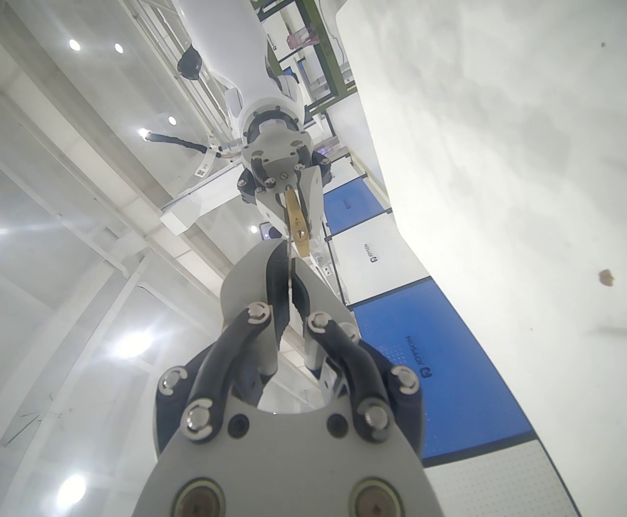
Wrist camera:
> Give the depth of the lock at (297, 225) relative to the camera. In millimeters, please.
around 164 mm
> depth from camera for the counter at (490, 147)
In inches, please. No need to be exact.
around 8 in
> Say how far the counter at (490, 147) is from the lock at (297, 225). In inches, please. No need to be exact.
around 8 in
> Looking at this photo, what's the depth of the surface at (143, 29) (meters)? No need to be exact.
around 3.49 m
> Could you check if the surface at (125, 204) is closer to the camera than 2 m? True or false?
false
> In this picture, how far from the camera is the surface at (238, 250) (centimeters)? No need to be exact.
around 523 cm
